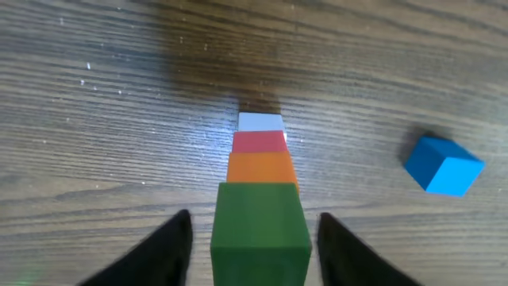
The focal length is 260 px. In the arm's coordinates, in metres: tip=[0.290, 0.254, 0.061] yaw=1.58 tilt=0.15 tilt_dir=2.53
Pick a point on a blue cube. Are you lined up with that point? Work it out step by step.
Blue cube: at (443, 167)
Where the gripper would land: (252, 135)
Error right in the picture ≈ 0.111 m
Error up in the picture ≈ -0.013 m
Picture right, in the arm's axes = (cos(yaw), sin(yaw)) = (cos(1.58), sin(1.58)) = (-0.009, 1.000)
Picture up, in the arm's axes = (-sin(yaw), cos(yaw)) = (-1.000, -0.009)
Move = error right × picture right + error up × picture up = 0.111 × (-0.009, 1.000) + (-0.013) × (-1.000, -0.009) = (0.012, 0.111) m
Target = tip + move = (0.290, 0.254) + (0.012, 0.111) = (0.302, 0.365) m
Distance to move = √(0.012² + 0.111²) = 0.112 m
Lined up (within 0.02 m)? 0.112 ≥ 0.02, so no
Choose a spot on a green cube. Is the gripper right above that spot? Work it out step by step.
Green cube: at (262, 245)
Where the gripper would land: (252, 135)
Error right in the picture ≈ 0.002 m
Error up in the picture ≈ 0.019 m (measured in the arm's xy plane; from this camera angle, the point appears below the landing spot)
Picture right, in the arm's axes = (cos(yaw), sin(yaw)) = (cos(1.58), sin(1.58)) = (-0.009, 1.000)
Picture up, in the arm's axes = (-sin(yaw), cos(yaw)) = (-1.000, -0.009)
Move = error right × picture right + error up × picture up = 0.002 × (-0.009, 1.000) + 0.019 × (-1.000, -0.009) = (-0.019, 0.002) m
Target = tip + move = (0.290, 0.254) + (-0.019, 0.002) = (0.271, 0.256) m
Distance to move = √((-0.019)² + 0.002²) = 0.019 m
Lined up (within 0.02 m)? 0.019 < 0.02, so yes
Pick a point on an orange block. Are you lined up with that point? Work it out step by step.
Orange block: at (252, 167)
Where the gripper would land: (252, 135)
Error right in the picture ≈ 0.000 m
Error up in the picture ≈ 0.017 m (measured in the arm's xy plane; from this camera angle, the point appears below the landing spot)
Picture right, in the arm's axes = (cos(yaw), sin(yaw)) = (cos(1.58), sin(1.58)) = (-0.009, 1.000)
Picture up, in the arm's axes = (-sin(yaw), cos(yaw)) = (-1.000, -0.009)
Move = error right × picture right + error up × picture up = 0.000 × (-0.009, 1.000) + 0.017 × (-1.000, -0.009) = (-0.017, 0.000) m
Target = tip + move = (0.290, 0.254) + (-0.017, 0.000) = (0.273, 0.254) m
Distance to move = √((-0.017)² + 0.000²) = 0.017 m
Lined up (within 0.02 m)? 0.017 < 0.02, so yes
